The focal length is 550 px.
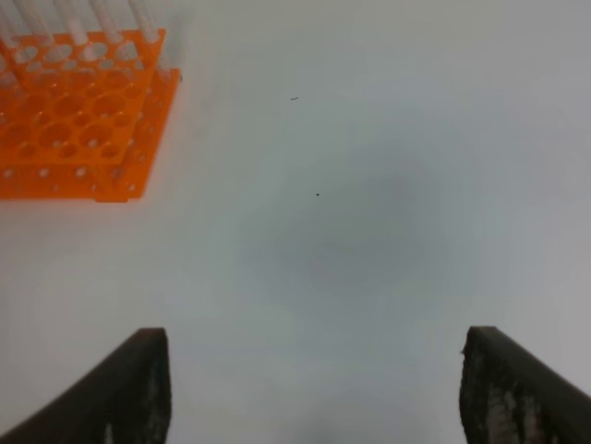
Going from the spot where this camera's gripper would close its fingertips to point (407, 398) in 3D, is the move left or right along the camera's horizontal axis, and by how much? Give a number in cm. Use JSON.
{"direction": "right", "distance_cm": 6.9}

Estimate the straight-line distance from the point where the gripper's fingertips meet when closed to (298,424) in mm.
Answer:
257

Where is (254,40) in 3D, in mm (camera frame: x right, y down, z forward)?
(-42, -198, 597)

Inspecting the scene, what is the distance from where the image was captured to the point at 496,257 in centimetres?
41.0

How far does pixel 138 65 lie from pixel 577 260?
40.3 centimetres

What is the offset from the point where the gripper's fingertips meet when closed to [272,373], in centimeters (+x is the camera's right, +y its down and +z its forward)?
(-1.9, 7.0, 26.0)

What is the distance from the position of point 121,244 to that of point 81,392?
15.15 inches

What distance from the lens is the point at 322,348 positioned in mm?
386

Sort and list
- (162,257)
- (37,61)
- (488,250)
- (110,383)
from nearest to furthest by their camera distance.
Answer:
1. (110,383)
2. (488,250)
3. (162,257)
4. (37,61)

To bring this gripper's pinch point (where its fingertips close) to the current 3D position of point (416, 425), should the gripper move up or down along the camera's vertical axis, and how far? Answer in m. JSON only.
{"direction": "down", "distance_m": 0.093}

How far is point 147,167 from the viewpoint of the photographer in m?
0.496

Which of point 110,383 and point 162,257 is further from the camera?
point 162,257

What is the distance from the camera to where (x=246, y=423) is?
36.3cm

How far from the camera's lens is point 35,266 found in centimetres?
45.8

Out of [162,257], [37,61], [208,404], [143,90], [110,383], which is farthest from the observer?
[37,61]

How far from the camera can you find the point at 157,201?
483mm

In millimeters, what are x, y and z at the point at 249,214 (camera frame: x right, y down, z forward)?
(-36, -9, 462)

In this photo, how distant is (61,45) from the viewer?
53.0 cm

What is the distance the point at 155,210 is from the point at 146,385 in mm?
387

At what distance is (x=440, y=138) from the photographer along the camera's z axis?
484mm

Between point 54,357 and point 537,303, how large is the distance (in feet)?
1.132

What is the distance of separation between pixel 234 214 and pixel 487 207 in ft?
0.665

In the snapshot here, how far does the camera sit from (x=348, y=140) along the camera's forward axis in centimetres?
49.7

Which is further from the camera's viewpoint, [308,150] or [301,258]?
[308,150]

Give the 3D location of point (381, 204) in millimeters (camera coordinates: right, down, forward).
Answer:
(72, -17, 451)

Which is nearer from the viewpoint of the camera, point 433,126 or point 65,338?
point 65,338

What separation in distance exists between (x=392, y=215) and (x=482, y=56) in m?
0.206
